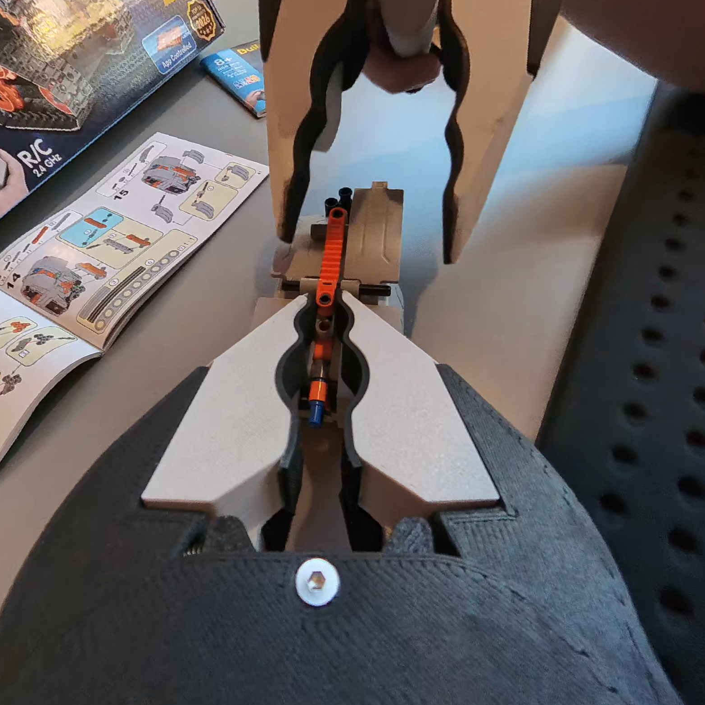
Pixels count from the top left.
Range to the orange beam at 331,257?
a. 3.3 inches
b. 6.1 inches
b
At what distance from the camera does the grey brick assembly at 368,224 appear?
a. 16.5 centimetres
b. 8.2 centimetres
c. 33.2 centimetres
a
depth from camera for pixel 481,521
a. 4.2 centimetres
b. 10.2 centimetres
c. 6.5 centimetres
c
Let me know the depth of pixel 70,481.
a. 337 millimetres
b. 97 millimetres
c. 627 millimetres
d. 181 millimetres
d
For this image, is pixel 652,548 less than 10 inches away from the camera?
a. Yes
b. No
a
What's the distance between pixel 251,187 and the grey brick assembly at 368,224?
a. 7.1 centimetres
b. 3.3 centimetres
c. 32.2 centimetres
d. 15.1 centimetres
d
